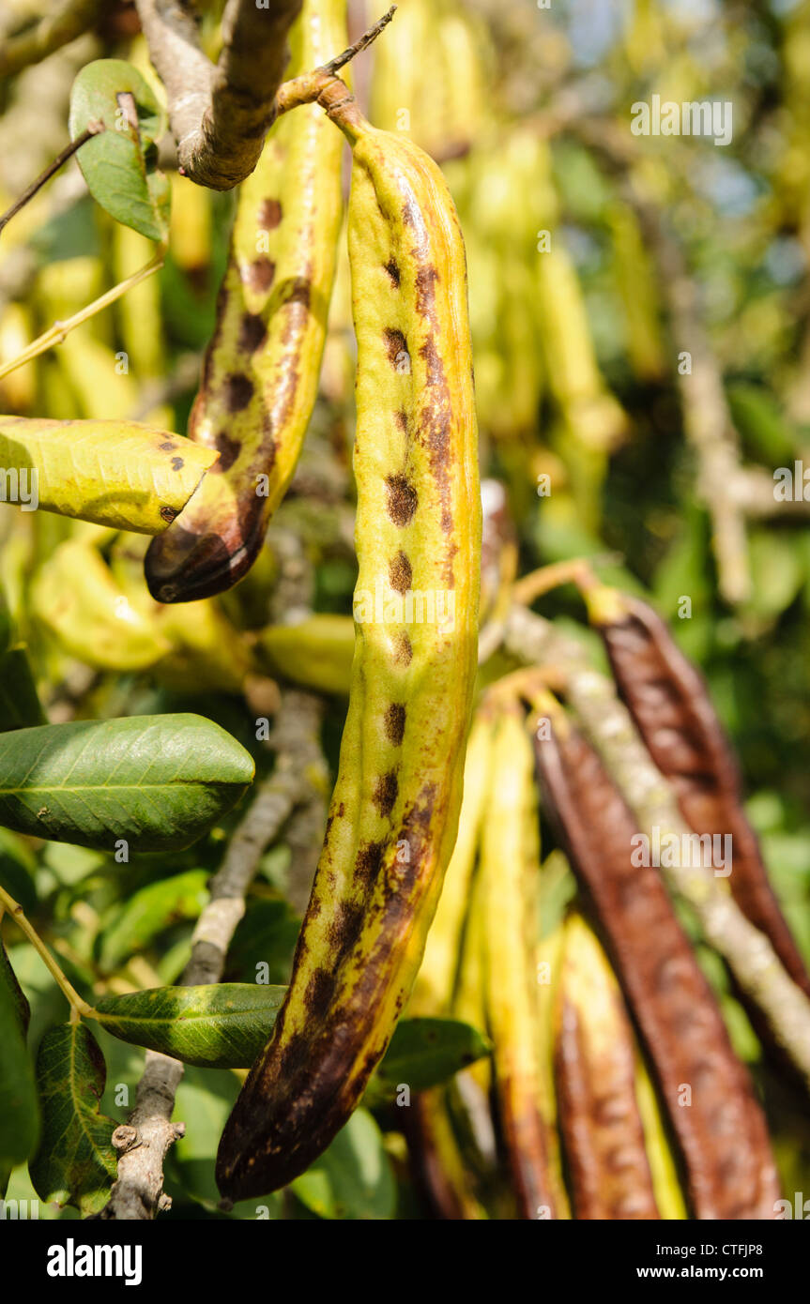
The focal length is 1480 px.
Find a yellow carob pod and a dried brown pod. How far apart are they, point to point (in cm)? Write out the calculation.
Yellow carob pod: pixel (389, 665), depth ~ 23.8 cm
Dried brown pod: pixel (660, 985), depth ~ 35.0 cm
Gap in the image plane ~ 9.9 cm
Depth gap = 35.0 - 23.8 = 11.2 cm
Distance = sqrt(gap in the image plane**2 + depth gap**2) = sqrt(9.9**2 + 11.2**2) = 14.9 cm
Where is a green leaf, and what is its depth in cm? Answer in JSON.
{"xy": [73, 1122], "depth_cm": 23.3}
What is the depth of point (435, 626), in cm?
23.2
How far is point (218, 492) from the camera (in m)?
0.263
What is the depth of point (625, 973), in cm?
35.3
